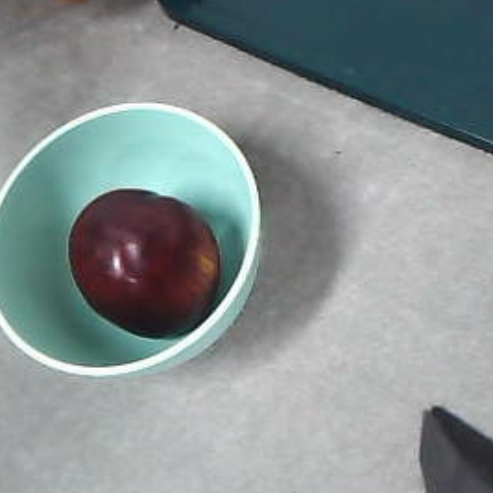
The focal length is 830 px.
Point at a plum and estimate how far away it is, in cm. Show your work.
Pixel: (144, 261)
Edges: (69, 264), (220, 264)
Span in the image = 220 − 69 = 151 px
Real span ≈ 6.3 cm
Distance from the camera = focal length × real span ÷ span in the image = 830 × 6.3 ÷ 151 = 34.6 cm
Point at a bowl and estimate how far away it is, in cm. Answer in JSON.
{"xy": [36, 242], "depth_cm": 36.7}
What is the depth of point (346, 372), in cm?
34.4
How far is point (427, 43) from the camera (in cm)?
38.9
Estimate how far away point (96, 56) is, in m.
0.451
